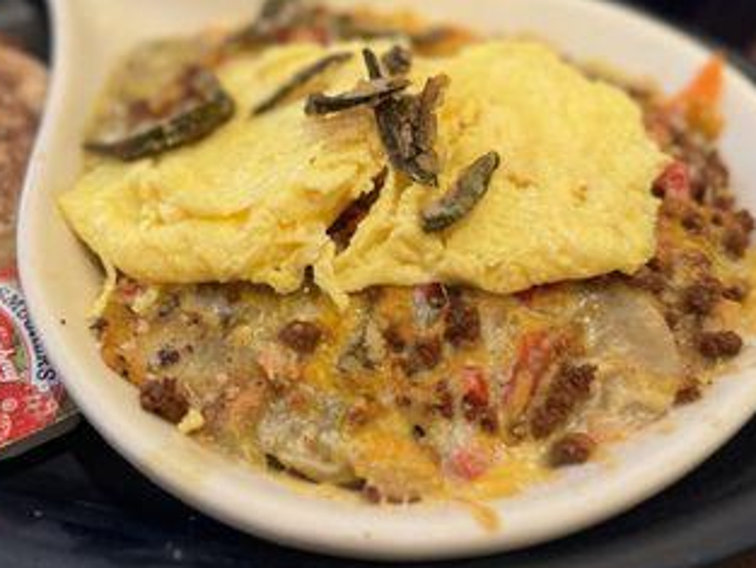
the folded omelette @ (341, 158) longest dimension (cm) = 15
